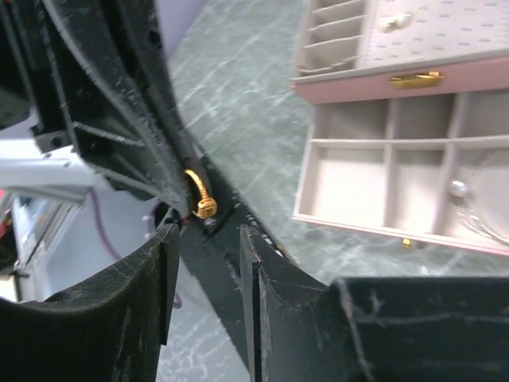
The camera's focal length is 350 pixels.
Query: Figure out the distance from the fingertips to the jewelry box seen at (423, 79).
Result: 8.8 inches.
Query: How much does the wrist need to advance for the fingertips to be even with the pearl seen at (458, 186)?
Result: 3.9 inches or so.
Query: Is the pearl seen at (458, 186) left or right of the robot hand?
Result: Going by the photo, right.
